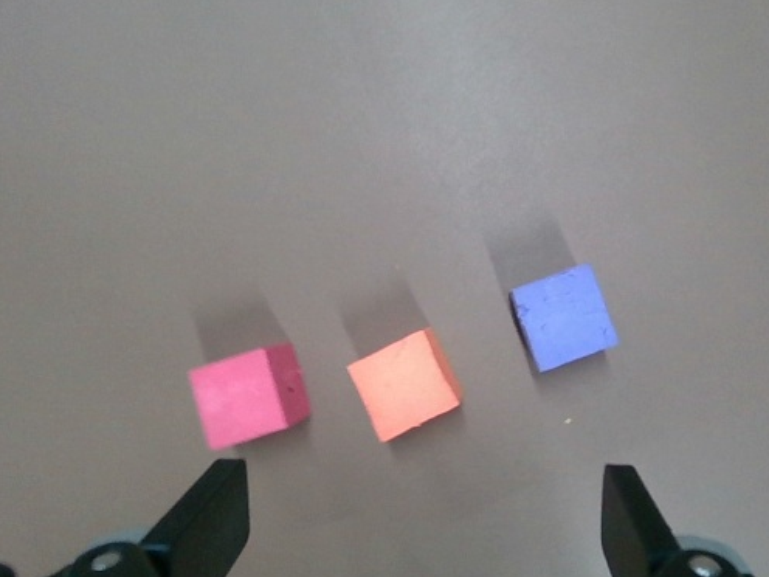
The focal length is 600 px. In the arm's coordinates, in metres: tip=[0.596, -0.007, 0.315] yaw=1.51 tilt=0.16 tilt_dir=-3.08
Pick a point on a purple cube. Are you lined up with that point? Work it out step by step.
Purple cube: at (563, 317)
Spot straight below the gripper: (460, 375)
Error right in the image ≈ 0.075 m
Error up in the image ≈ 0.046 m
Image right, in the arm's axes = (cos(yaw), sin(yaw)) = (cos(1.51), sin(1.51)) = (0.061, 0.998)
Image up, in the arm's axes = (-sin(yaw), cos(yaw)) = (-0.998, 0.061)
Move = error right · image right + error up · image up = 0.075 · (0.061, 0.998) + 0.046 · (-0.998, 0.061) = (-0.041, 0.078) m
New position = tip + move = (0.596, -0.007) + (-0.041, 0.078) = (0.555, 0.071) m
Length of the move = √((-0.041)² + 0.078²) = 0.088 m
Lined up (within 0.02 m)? 0.088 ≥ 0.02, so no
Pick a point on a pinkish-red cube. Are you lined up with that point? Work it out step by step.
Pinkish-red cube: at (250, 396)
Spot straight below the gripper: (460, 375)
Error right in the image ≈ -0.150 m
Error up in the image ≈ -0.007 m
Image right, in the arm's axes = (cos(yaw), sin(yaw)) = (cos(1.51), sin(1.51)) = (0.061, 0.998)
Image up, in the arm's axes = (-sin(yaw), cos(yaw)) = (-0.998, 0.061)
Move = error right · image right + error up · image up = -0.150 · (0.061, 0.998) + (-0.007) · (-0.998, 0.061) = (-0.002, -0.150) m
New position = tip + move = (0.596, -0.007) + (-0.002, -0.150) = (0.594, -0.157) m
Length of the move = √((-0.002)² + (-0.150)²) = 0.150 m
Lined up (within 0.02 m)? 0.150 ≥ 0.02, so no
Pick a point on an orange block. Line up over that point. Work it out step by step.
Orange block: at (403, 382)
Spot straight below the gripper: (460, 375)
Error right in the image ≈ -0.038 m
Error up in the image ≈ 0.002 m
Image right, in the arm's axes = (cos(yaw), sin(yaw)) = (cos(1.51), sin(1.51)) = (0.061, 0.998)
Image up, in the arm's axes = (-sin(yaw), cos(yaw)) = (-0.998, 0.061)
Move = error right · image right + error up · image up = -0.038 · (0.061, 0.998) + 0.002 · (-0.998, 0.061) = (-0.004, -0.038) m
New position = tip + move = (0.596, -0.007) + (-0.004, -0.038) = (0.592, -0.045) m
Length of the move = √((-0.004)² + (-0.038)²) = 0.038 m
Lined up to begin with (within 0.02 m)? 0.038 ≥ 0.02, so no
